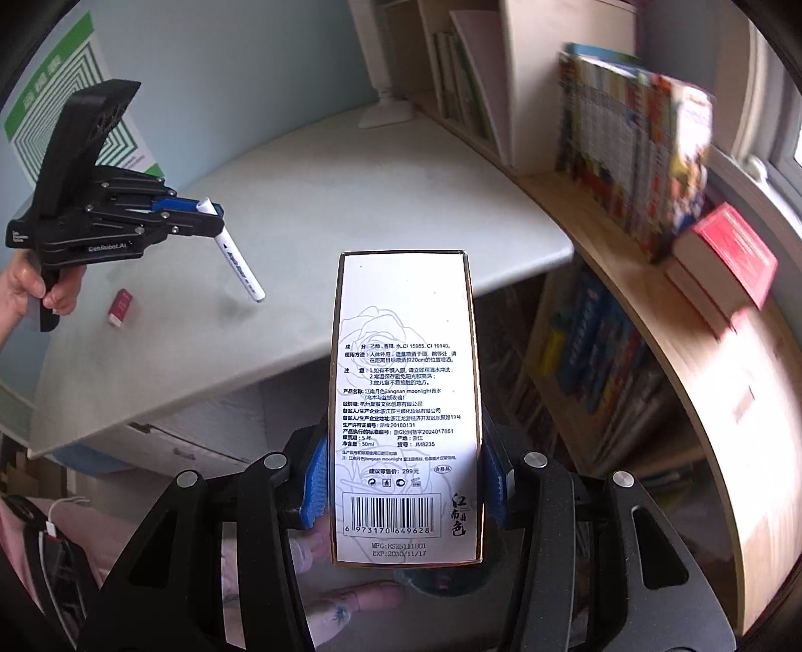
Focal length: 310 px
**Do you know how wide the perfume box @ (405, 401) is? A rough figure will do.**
I'd say 5 cm.

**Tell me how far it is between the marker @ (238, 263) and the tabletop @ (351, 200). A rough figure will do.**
About 20 cm, straight-line.

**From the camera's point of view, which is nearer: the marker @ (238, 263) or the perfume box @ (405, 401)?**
the perfume box

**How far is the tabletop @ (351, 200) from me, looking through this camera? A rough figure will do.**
Estimated at 38 cm.

